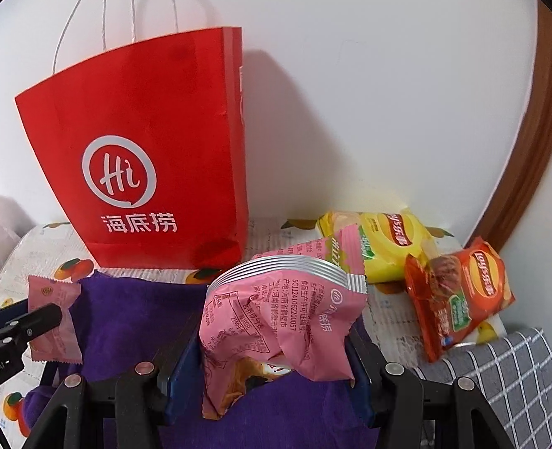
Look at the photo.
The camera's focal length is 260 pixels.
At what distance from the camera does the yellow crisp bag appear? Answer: Roughly 30.3 centimeters from the viewpoint.
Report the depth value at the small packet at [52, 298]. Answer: About 13.9 centimeters.
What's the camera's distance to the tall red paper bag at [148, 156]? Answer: The camera is 19.9 centimeters from the tall red paper bag at [148, 156].
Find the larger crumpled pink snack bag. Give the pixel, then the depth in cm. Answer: [277, 314], 8.4 centimeters
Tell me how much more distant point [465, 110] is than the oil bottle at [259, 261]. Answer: I don't see any oil bottle in this image.
